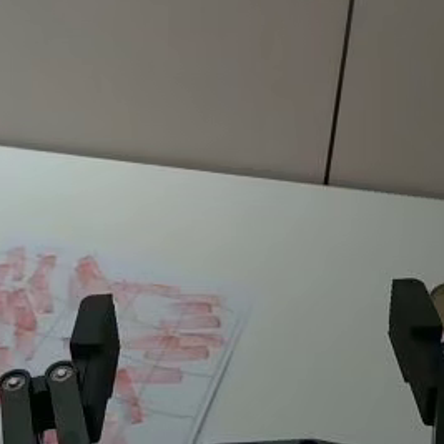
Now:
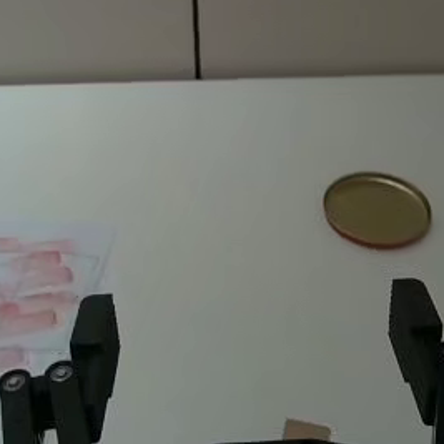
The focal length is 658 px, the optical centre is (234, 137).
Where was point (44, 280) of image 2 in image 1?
[198, 323]
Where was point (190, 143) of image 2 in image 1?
[318, 235]
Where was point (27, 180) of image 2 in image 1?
[186, 244]
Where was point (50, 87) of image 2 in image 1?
[204, 172]
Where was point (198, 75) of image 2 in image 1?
[326, 181]
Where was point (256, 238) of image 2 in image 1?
[370, 320]
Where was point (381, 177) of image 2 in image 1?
out of view
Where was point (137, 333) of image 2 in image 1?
[270, 376]
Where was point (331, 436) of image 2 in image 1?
out of view
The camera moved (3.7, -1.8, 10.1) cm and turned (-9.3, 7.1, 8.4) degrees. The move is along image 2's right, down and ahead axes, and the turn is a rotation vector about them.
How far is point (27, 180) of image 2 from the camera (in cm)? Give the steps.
Same point in image 1: (186, 244)
Lens distortion: small
Corrected for the turn = (186, 244) rotated by (9.3, -7.1, -8.4) degrees = (113, 149)
Parallax in x = 113 - 27 = 86 px
Pixels from centre = 113 - 234 = -121 px
Depth = (focal length * move right - pixels from centre * move ahead) / parallax = (658 * 3.7 - (-121) * 10.1) / 86 = (2434.6 - (-1222.1)) / 86 = 3656.7 / 86 = 42.5 cm
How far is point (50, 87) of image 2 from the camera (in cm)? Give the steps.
Same point in image 1: (204, 172)
Lens distortion: small
Corrected for the turn = (204, 172) rotated by (9.3, -7.1, -8.4) degrees = (119, 75)
Parallax in x = 119 - 50 = 69 px
Pixels from centre = 119 - 234 = -115 px
Depth = (focal length * move right - pixels from centre * move ahead) / parallax = (658 * 3.7 - (-115) * 10.1) / 69 = (2434.6 - (-1161.5)) / 69 = 3596.1 / 69 = 52.1 cm
